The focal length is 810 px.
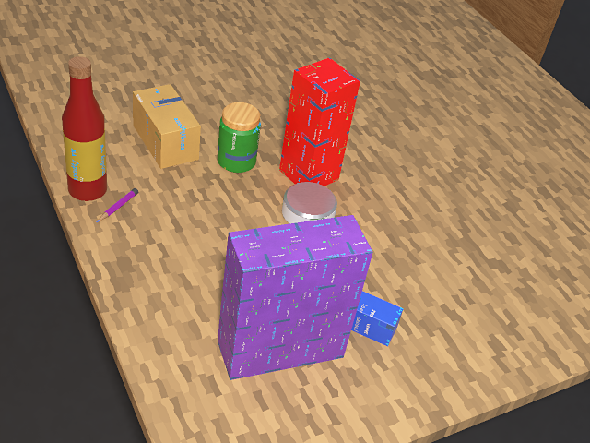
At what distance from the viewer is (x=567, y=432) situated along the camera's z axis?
179.5 centimetres

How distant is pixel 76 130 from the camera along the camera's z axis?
1.158 metres

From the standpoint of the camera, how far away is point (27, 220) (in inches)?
80.73

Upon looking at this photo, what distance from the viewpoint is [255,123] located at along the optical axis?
1.285m

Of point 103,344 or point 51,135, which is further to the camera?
point 103,344

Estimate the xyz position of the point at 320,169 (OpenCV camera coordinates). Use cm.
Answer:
(4.1, -8.4, 130.8)

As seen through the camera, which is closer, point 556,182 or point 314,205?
point 314,205

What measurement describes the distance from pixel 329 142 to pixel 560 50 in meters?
2.054

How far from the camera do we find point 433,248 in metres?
1.274

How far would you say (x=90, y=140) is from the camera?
1175 millimetres

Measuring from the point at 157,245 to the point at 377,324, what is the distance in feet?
1.142

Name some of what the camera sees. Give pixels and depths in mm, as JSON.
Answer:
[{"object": "box", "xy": [318, 122], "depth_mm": 1229}]

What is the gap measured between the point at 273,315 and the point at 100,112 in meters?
0.420

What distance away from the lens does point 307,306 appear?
98.9 centimetres

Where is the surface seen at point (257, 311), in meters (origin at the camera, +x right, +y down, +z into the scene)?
(-0.044, 0.107, 0.963)

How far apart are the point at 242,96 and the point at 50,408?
2.493 ft

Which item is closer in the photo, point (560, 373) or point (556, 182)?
point (560, 373)

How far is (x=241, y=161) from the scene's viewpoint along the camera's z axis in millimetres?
1322
